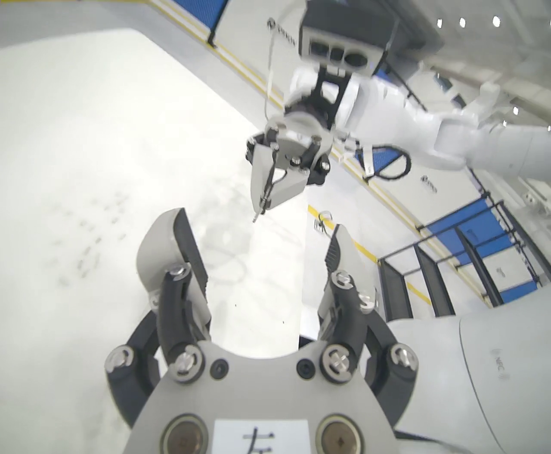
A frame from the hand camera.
Operator: the depth at the point at (466, 338) (m)?
Robot: 0.29
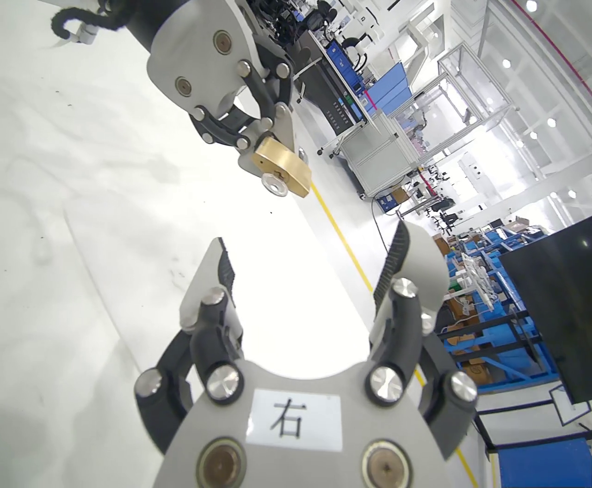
Operator: the depth at the point at (382, 137) (m)?
Robot: 2.79
